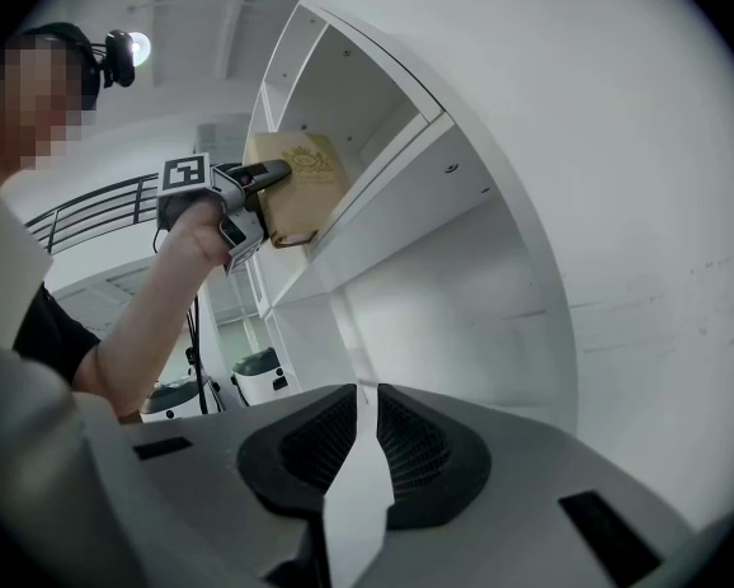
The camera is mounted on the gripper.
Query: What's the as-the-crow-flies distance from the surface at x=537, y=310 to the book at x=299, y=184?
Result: The Euclidean distance from the surface at x=537, y=310 to the book at x=299, y=184 measures 47.3 cm.
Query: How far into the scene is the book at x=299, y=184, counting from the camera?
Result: Looking through the camera, the book at x=299, y=184 is about 27.4 cm away.
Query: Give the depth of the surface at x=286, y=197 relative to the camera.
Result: The surface at x=286, y=197 appears at a camera distance of 26.0 cm.
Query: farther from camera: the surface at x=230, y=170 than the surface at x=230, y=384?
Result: No.
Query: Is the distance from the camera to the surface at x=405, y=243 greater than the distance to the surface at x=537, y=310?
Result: Yes.
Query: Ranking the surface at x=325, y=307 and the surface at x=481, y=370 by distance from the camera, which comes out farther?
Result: For the surface at x=325, y=307 versus the surface at x=481, y=370, the deeper object is the surface at x=325, y=307.
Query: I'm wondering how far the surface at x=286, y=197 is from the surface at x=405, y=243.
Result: The surface at x=286, y=197 lies at a distance from the surface at x=405, y=243 of about 27.7 cm.
